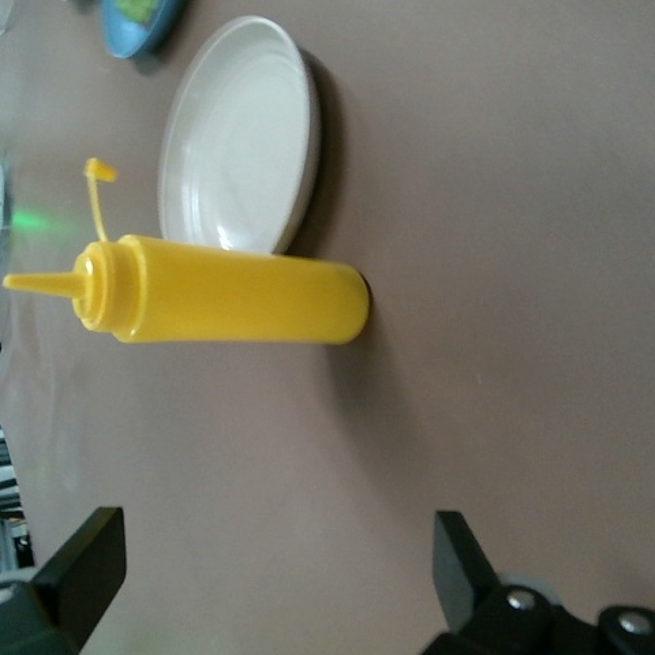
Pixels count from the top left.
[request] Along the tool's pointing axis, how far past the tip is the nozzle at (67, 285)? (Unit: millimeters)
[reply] 43 millimeters
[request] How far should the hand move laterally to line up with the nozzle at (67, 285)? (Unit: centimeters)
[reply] Left by 8.3 centimeters
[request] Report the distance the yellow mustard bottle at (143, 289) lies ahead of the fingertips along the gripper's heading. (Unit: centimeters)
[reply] 4.0 centimeters
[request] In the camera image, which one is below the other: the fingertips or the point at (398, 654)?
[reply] The point at (398, 654)
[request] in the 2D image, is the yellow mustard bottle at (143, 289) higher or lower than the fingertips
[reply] Higher
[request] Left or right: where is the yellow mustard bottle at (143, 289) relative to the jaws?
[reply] Left
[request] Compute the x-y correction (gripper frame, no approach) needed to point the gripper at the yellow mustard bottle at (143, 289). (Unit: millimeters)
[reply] Left by 54 millimeters, up by 70 millimeters
